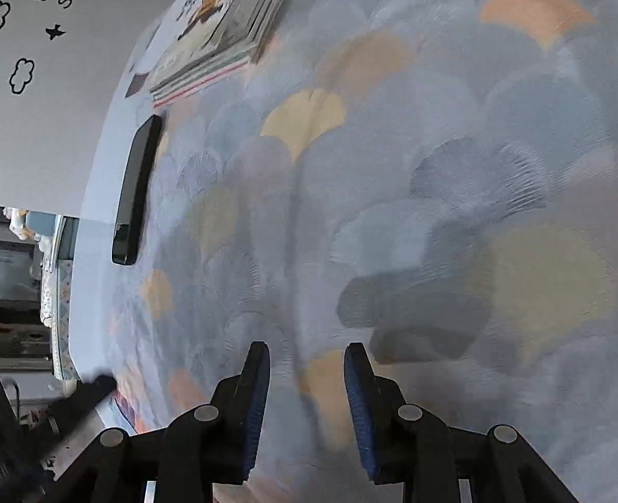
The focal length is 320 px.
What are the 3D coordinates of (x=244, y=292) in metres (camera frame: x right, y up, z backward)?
(-0.037, -0.024, -0.180)

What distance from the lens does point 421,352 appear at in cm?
11.6

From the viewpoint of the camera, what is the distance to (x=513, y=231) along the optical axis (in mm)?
99

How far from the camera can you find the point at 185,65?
0.691 feet

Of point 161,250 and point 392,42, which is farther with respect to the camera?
point 161,250

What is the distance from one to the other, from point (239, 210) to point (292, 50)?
115mm

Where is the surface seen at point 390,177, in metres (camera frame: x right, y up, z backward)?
(0.036, 0.032, -0.133)

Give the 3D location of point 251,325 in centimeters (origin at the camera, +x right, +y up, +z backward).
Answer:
(-3.2, -4.2, -17.4)

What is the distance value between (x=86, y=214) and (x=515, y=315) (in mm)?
642

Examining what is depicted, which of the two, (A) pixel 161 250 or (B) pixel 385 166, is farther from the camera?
(A) pixel 161 250

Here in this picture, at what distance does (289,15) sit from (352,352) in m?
0.23

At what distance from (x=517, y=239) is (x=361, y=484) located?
0.13 metres

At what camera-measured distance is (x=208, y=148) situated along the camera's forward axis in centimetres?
22.3

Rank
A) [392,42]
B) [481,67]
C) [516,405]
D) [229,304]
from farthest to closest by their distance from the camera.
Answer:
[229,304]
[392,42]
[481,67]
[516,405]

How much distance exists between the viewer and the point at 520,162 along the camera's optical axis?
99mm

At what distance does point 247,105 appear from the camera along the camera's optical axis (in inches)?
7.91

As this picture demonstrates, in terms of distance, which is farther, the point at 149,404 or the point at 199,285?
the point at 149,404

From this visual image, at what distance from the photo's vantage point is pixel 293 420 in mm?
149

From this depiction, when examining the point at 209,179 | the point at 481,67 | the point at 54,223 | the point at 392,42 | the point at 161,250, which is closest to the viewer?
the point at 481,67

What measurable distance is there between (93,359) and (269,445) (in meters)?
0.40

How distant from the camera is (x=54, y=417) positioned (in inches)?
4.55

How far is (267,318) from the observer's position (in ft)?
0.55

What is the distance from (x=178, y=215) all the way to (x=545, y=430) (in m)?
0.27
